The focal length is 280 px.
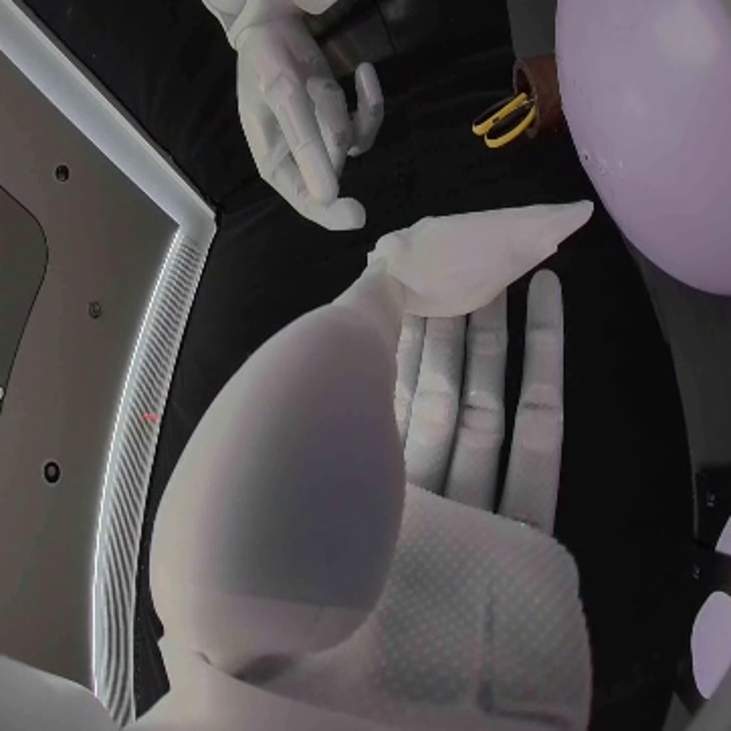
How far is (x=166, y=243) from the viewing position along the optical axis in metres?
1.117

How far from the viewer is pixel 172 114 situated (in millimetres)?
889

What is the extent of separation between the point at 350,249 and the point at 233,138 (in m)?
0.858

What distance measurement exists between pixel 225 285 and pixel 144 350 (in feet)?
1.557

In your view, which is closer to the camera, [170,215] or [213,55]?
[213,55]

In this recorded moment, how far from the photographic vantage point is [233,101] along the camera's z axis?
89.7cm

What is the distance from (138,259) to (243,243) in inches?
21.26

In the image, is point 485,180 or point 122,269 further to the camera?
point 122,269

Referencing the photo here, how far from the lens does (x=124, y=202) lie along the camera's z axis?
890mm

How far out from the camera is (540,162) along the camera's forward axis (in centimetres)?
62.0

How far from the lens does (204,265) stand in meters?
1.312

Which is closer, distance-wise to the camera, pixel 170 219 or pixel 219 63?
pixel 219 63

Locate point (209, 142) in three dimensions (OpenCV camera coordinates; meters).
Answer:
(-0.775, -0.901, 1.048)

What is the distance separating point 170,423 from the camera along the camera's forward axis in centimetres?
107.1

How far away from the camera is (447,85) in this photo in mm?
820

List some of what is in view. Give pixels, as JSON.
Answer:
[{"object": "mask", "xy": [481, 255]}]

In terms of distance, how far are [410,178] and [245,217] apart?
2.986 feet

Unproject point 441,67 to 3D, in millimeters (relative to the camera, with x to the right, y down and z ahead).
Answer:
(328, -940, 817)
